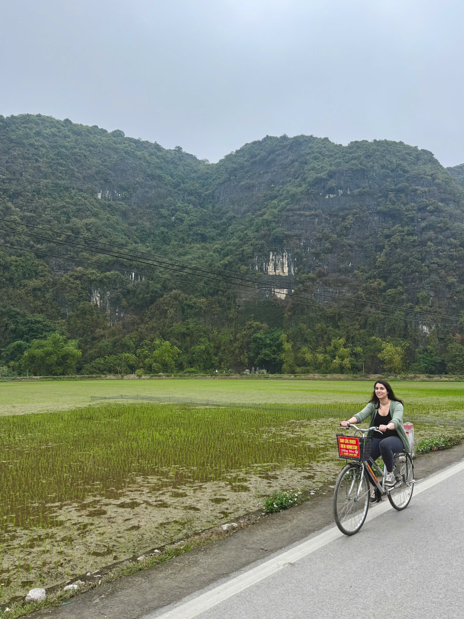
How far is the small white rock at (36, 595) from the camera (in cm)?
292.0
